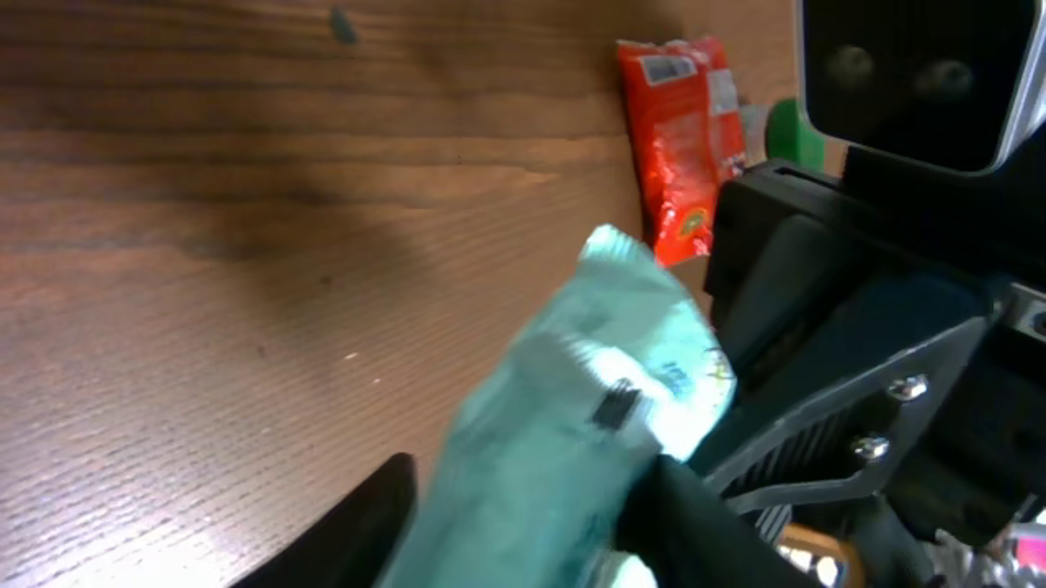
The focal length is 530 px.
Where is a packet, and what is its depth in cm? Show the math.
Location: (571, 407)
Edge pixels: (476, 391), (623, 502)
Apparent size = √((623 − 476)² + (502 − 391)²) = 184 px
Real size ≈ 3.0 cm
Distance from the camera = focal length × real size ÷ apparent size = 530 × 3.0 ÷ 184 = 8.6 cm
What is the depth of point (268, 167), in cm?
20.5
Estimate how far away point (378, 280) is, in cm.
24.3
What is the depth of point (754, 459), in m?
0.104
